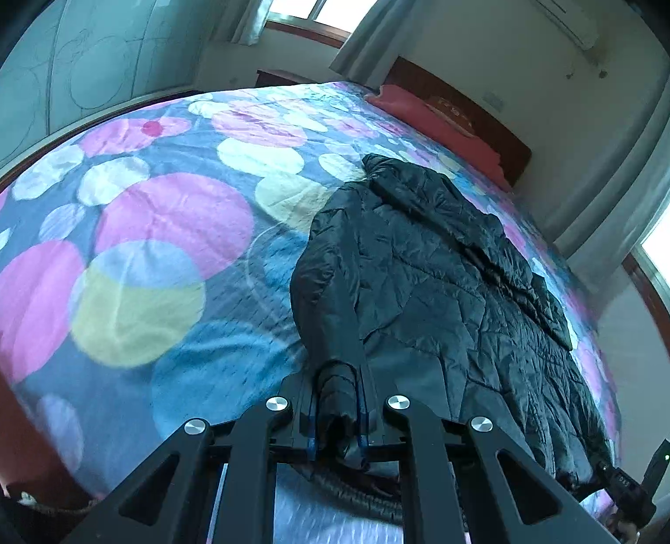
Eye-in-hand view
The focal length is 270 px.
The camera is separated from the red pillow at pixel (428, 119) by 123.3 centimeters.
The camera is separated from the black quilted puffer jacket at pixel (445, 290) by 27.3 centimeters.
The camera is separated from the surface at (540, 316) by 35.5 centimeters.
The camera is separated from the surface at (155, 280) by 16.1 centimeters.
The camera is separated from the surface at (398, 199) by 33.4 centimeters.
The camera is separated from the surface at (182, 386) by 12.8 centimeters.
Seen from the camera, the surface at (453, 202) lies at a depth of 42.8 centimeters.
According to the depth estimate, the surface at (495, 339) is 26.1 centimeters from the camera.
